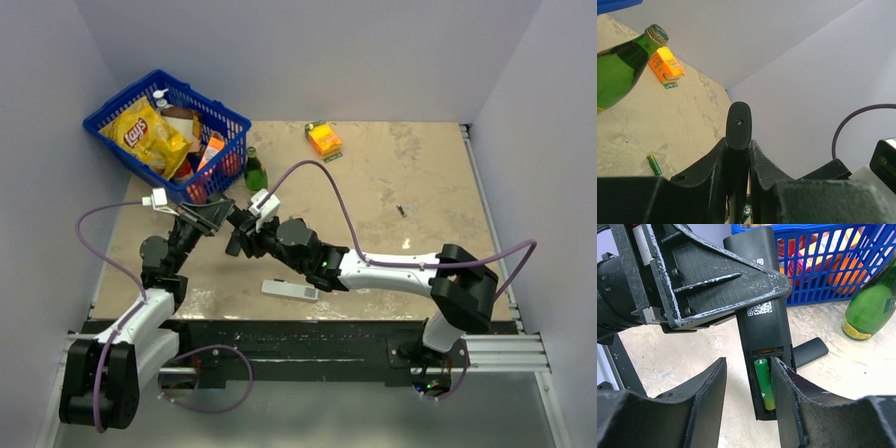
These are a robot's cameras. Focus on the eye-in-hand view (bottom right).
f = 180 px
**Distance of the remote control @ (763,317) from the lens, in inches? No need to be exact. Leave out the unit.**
5

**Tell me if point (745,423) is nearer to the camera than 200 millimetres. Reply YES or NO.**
NO

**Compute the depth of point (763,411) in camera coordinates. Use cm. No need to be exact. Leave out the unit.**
15

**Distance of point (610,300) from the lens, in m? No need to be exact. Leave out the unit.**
0.14

